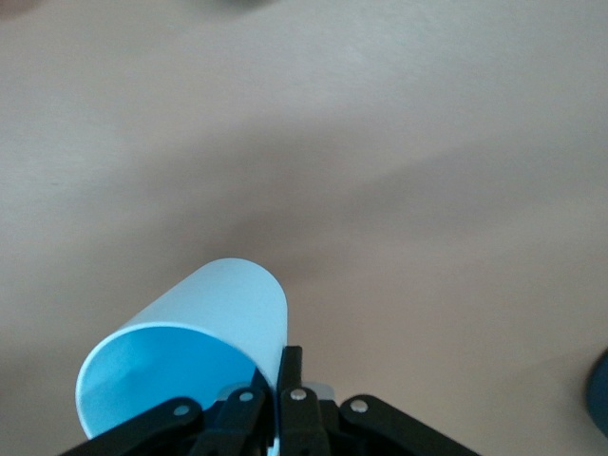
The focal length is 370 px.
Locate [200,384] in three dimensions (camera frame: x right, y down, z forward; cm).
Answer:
(-5.1, 7.4, 17.5)

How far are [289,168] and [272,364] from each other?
198mm

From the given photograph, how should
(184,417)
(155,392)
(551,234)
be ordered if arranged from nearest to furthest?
1. (184,417)
2. (155,392)
3. (551,234)

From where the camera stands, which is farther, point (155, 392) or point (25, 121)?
point (25, 121)

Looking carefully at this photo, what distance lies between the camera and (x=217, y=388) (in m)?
0.176

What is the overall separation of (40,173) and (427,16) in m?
0.336

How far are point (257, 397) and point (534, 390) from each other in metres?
0.386

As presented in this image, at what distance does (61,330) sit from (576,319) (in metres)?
0.507

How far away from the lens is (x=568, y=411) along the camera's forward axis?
15.39 inches

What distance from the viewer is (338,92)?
0.937ft

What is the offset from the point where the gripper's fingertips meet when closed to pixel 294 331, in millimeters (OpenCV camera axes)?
(0, 40, 197)

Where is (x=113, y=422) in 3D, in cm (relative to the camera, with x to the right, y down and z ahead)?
(-7.3, 7.3, 13.9)

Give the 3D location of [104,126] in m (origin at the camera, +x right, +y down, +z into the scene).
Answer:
(-0.165, -0.084, 0.297)

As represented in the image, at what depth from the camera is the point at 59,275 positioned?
1.127 ft

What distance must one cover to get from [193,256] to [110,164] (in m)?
0.104

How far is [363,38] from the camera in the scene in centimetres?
27.2

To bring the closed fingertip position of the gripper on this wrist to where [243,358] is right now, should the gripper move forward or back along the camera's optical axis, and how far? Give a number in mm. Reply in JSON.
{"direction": "forward", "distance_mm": 27}

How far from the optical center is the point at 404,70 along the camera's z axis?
28.0 centimetres

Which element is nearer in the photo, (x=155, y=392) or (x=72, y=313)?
(x=155, y=392)

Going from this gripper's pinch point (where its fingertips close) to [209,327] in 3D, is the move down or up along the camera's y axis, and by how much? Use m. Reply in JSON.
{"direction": "up", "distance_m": 0.028}

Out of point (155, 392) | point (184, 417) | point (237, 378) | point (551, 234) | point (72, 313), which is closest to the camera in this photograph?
point (184, 417)

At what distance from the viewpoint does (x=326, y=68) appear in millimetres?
280

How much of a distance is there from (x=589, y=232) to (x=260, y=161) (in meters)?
0.295

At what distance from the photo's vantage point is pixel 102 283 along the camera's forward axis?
0.346 m

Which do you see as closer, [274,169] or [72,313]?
[274,169]

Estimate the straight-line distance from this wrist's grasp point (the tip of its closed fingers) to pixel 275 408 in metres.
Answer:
0.036

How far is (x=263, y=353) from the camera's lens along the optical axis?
12.9 centimetres
